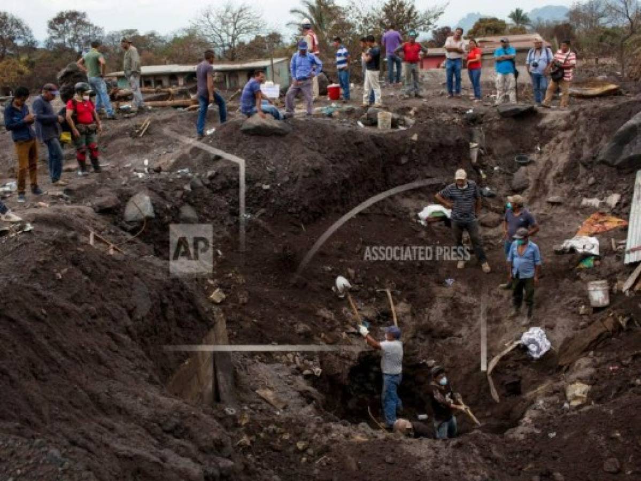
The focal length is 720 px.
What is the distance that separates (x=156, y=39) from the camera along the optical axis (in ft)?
156

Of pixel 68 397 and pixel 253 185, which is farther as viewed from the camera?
pixel 253 185

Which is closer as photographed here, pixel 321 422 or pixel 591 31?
pixel 321 422

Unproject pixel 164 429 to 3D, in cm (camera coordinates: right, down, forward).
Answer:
(-130, 158, 597)

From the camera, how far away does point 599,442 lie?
284 inches

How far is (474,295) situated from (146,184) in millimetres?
5658

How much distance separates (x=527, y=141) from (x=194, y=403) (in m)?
10.5

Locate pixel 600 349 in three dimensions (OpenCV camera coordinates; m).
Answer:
(3.58, 1.39, 9.14)

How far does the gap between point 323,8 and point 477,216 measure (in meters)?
18.0

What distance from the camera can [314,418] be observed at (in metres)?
8.13

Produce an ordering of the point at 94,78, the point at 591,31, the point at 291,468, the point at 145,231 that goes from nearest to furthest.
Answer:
the point at 291,468 < the point at 145,231 < the point at 94,78 < the point at 591,31

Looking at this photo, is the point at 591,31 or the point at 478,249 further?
the point at 591,31

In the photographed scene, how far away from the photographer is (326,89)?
18.8 meters

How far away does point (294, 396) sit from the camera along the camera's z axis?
8.86m

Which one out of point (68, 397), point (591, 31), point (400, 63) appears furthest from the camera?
point (591, 31)

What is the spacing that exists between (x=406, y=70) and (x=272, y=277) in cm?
819

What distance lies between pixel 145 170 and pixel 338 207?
140 inches

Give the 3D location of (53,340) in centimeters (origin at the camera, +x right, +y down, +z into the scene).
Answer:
(-231, 87, 621)

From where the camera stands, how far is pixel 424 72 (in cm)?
2095

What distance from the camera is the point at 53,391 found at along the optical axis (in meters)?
5.61

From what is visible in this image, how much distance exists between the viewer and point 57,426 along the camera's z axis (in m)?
5.20

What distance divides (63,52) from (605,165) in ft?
103

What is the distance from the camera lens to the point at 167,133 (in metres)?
14.6
